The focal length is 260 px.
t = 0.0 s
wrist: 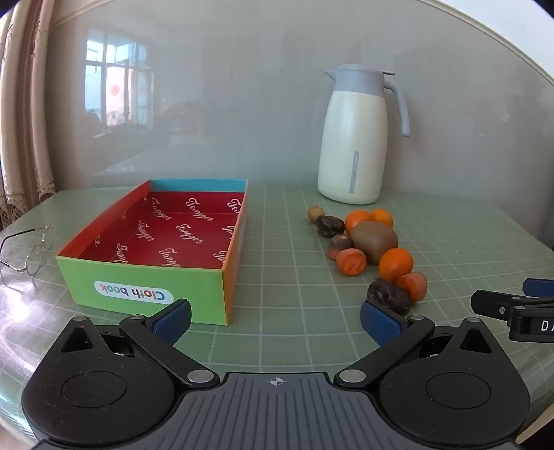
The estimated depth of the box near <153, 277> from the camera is 0.17 metres.
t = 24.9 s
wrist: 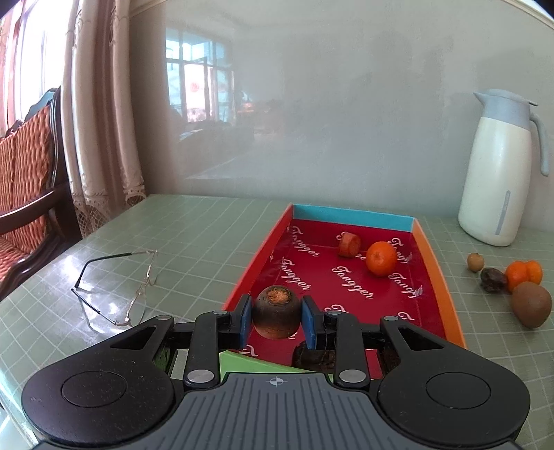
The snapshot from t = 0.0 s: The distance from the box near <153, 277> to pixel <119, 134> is 0.53 metres.
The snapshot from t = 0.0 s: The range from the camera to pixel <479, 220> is 0.45 metres.
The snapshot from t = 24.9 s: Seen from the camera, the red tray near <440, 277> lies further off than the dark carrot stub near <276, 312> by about 0.07 metres.
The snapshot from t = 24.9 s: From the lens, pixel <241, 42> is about 0.41 metres away.
